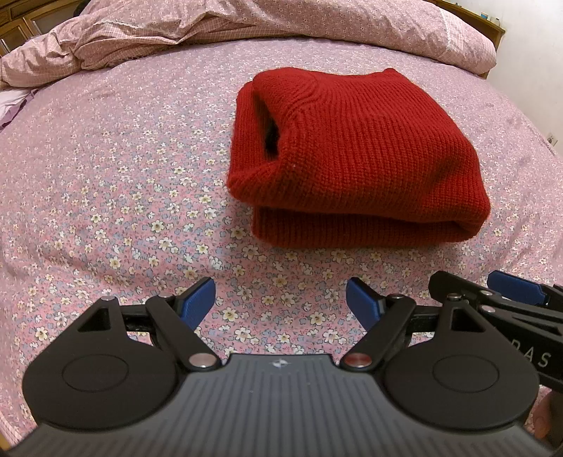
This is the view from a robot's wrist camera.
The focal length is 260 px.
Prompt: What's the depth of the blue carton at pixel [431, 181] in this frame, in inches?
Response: Can't see any blue carton

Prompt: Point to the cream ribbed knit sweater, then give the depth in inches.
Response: No cream ribbed knit sweater in view

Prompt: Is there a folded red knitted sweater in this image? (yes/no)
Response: Yes

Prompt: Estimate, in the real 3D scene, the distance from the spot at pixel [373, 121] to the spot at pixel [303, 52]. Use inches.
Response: 17.7 in

